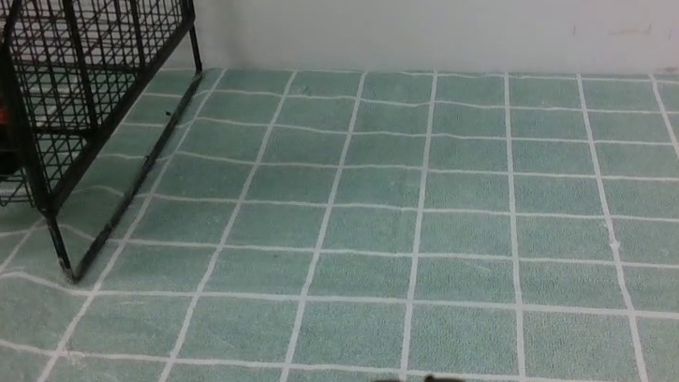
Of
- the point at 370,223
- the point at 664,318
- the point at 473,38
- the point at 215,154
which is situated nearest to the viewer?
the point at 664,318

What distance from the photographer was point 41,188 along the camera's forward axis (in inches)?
14.98

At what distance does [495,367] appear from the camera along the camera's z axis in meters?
0.34

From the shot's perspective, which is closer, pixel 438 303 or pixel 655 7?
pixel 438 303

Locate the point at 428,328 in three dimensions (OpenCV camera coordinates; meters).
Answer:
(0.039, 0.060, 0.365)

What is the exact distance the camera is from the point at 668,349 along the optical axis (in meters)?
0.35

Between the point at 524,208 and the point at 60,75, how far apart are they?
330 mm

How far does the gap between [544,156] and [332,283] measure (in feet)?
0.54

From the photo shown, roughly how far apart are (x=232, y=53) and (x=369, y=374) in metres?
0.32

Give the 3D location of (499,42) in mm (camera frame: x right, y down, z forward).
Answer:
(108, -100, 570)

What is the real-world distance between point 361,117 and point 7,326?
244 millimetres

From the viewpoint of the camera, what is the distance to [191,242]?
426mm

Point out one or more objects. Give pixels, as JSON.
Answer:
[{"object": "rack mesh", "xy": [90, 12]}]

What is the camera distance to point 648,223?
42.4cm

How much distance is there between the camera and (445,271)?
1.305ft

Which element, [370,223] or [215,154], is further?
[215,154]

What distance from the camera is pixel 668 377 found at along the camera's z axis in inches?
13.08

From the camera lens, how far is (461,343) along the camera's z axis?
1.166 ft
